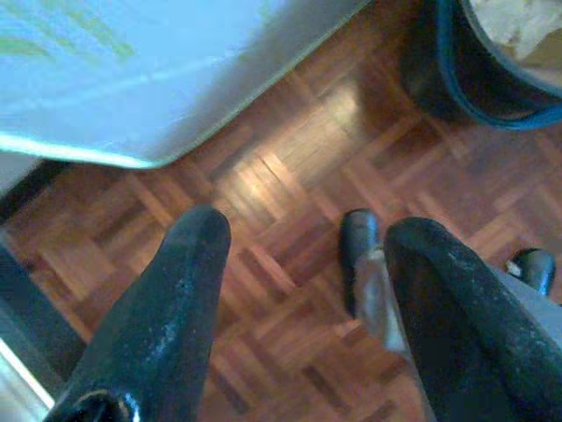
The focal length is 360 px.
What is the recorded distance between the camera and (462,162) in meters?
0.636

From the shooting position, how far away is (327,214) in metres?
0.663

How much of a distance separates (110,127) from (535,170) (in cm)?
68.8

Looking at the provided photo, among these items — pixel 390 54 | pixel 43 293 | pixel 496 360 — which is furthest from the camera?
pixel 43 293

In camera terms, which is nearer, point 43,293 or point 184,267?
point 184,267

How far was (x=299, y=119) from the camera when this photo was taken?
0.655 meters

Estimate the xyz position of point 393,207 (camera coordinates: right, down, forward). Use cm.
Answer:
(20.6, -0.6, 65.1)

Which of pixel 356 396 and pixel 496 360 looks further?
pixel 356 396

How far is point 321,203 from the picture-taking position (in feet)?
2.173

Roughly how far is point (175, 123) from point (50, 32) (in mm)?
279

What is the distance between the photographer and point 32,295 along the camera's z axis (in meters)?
0.706

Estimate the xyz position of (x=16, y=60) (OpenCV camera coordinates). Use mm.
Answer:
(-210, -120, 285)

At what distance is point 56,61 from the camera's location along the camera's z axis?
31.3cm

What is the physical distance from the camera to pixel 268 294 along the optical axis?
0.682 metres

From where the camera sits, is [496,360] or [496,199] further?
[496,199]

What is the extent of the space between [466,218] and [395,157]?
0.168 metres

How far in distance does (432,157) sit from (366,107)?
149 millimetres

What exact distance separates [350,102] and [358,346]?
17.81 inches

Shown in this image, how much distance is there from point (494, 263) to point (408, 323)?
0.661m

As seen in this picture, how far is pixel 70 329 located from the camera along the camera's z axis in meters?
0.717

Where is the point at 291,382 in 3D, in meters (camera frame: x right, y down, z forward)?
(0.022, 0.331, 0.688)

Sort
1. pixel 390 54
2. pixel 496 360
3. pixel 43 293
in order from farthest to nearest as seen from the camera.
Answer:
pixel 43 293
pixel 390 54
pixel 496 360

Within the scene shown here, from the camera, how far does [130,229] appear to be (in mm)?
699
